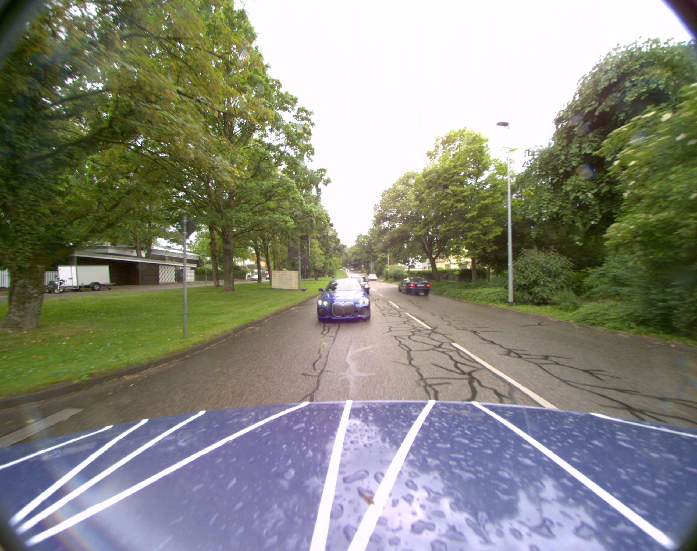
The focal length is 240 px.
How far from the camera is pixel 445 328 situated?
293 inches

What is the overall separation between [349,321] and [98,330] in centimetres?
737

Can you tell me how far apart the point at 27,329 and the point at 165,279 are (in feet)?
113

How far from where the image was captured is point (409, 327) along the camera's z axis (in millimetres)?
7622

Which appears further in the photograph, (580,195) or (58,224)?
(580,195)

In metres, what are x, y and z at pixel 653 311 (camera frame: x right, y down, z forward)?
(7.34, 0.80, 5.93)

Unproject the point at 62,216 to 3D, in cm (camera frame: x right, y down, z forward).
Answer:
(-924, -196, 786)

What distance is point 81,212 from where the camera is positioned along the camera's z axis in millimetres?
7949

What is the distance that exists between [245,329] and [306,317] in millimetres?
2982

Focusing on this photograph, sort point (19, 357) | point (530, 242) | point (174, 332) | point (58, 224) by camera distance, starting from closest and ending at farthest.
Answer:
1. point (19, 357)
2. point (174, 332)
3. point (58, 224)
4. point (530, 242)

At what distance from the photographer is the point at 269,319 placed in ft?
31.7

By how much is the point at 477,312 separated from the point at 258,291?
16.7m

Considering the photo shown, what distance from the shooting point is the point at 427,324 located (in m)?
8.00

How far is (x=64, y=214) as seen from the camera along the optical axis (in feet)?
25.5

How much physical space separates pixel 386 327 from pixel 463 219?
1048 centimetres

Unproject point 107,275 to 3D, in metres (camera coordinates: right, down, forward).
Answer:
(-20.72, -0.25, 20.92)

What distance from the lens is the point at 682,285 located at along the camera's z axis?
5.89 meters

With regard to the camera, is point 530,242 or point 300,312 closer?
point 300,312

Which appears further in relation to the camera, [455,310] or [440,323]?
[455,310]

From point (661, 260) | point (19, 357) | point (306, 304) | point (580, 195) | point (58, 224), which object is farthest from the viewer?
point (306, 304)

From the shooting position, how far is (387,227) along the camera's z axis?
1107 inches

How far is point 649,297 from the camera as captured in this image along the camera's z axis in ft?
19.4

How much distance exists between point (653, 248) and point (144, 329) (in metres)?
13.2
